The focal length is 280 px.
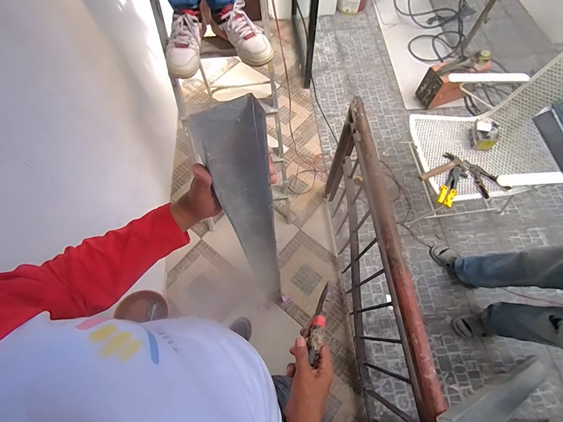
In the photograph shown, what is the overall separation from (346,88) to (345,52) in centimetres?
44.9

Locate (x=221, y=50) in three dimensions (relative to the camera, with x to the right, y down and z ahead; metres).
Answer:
(-0.213, -0.569, 0.977)

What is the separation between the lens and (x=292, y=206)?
1773mm

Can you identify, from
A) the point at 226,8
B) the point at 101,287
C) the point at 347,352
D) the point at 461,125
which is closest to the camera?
the point at 101,287

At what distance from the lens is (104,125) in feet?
3.533

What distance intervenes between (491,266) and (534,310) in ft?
0.743

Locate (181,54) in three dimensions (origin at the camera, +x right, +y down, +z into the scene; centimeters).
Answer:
(-32.0, -49.8, 88.0)

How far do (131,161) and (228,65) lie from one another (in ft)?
5.201

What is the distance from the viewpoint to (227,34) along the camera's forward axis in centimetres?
89.5

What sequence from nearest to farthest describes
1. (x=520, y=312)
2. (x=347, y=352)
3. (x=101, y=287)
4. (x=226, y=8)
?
(x=101, y=287), (x=226, y=8), (x=520, y=312), (x=347, y=352)

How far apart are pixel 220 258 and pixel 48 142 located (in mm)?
998

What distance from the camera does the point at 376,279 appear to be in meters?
1.540

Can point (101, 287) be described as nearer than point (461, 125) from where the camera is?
Yes

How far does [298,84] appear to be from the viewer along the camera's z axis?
2301mm

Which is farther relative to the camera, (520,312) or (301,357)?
(520,312)

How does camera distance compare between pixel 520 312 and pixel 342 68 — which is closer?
pixel 520 312

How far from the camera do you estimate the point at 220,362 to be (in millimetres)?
357

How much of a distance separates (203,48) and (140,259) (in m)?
0.873

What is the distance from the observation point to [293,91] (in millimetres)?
2229

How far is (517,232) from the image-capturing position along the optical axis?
168.8cm

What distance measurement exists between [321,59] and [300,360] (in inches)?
97.97

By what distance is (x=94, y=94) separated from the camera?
1027mm

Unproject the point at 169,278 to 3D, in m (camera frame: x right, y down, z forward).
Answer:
(-0.650, 0.391, 1.601)
